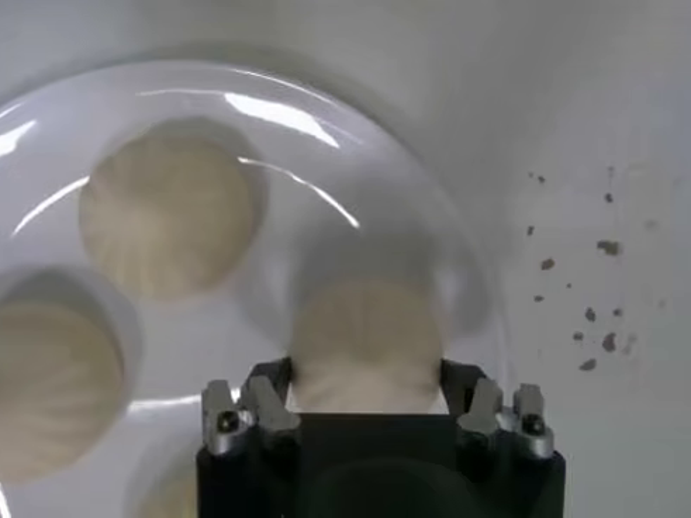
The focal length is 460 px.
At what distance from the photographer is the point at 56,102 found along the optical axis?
0.219m

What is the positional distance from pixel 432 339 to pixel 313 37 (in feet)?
0.589

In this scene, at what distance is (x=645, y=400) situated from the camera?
277 millimetres

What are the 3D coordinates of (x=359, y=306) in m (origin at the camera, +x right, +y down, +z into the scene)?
(0.007, 0.023, 0.230)

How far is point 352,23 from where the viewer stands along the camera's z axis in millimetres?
263

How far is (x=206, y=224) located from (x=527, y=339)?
0.191m

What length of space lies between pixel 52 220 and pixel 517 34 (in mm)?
279

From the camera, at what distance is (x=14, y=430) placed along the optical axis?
0.624 ft

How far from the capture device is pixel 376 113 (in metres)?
0.263

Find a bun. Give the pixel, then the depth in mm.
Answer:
(366, 345), 225 mm

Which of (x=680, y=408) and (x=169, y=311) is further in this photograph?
(x=680, y=408)

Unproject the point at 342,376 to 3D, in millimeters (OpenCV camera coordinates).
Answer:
(-1, 57, 222)

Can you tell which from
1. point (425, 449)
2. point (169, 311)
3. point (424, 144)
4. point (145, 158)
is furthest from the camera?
point (424, 144)

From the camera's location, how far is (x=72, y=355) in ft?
0.676

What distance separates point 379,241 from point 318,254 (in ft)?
0.110

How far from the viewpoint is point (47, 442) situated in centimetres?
19.6

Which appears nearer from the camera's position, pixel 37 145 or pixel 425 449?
pixel 425 449

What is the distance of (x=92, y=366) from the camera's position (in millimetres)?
210
